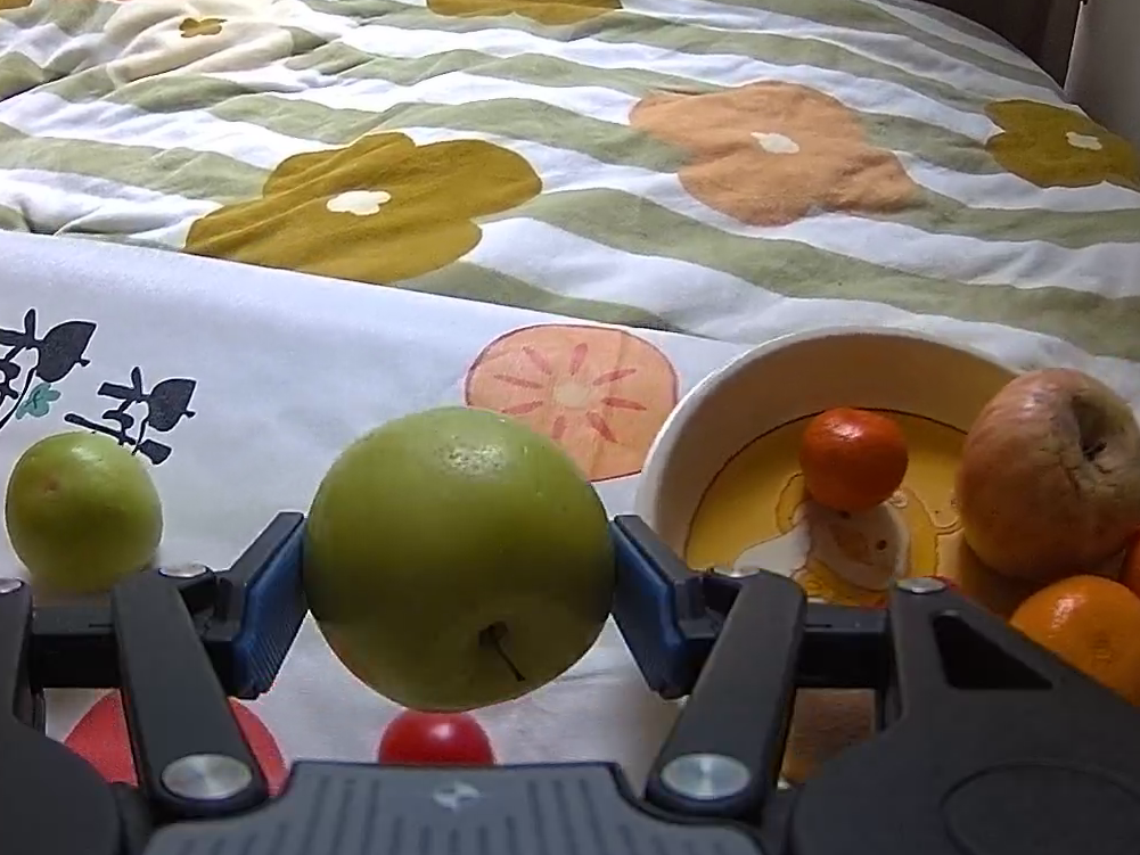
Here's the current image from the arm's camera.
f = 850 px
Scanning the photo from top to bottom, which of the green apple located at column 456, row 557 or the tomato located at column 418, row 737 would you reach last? the tomato
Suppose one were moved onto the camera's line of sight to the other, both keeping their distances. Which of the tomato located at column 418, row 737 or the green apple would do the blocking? the green apple
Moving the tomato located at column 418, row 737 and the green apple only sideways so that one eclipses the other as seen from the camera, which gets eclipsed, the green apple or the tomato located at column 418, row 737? the tomato
